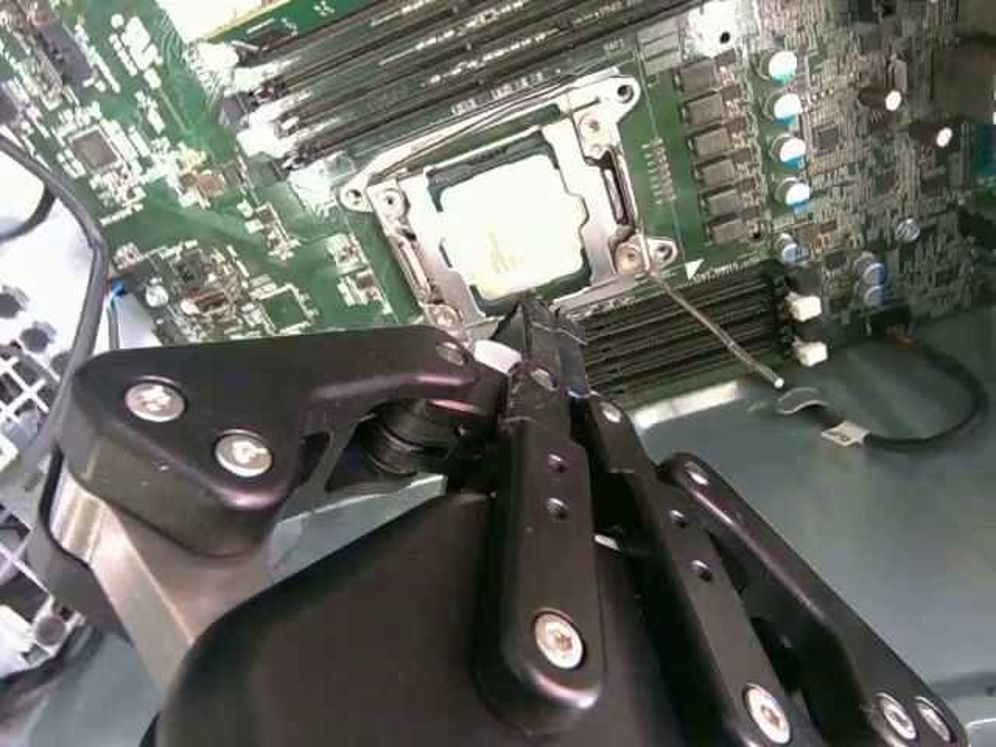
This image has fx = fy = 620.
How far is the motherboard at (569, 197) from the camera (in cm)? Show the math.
Physical size: about 30.6 cm
Opposite edges: (81, 197), (978, 197)
Size in the image = 978 - 81 = 897 px
Depth = focal length * physical size / size in the image = 620 * 30.6 / 897 = 21.2 cm
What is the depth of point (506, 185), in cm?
19.9
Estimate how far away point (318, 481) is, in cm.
9.5
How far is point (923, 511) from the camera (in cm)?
17.7
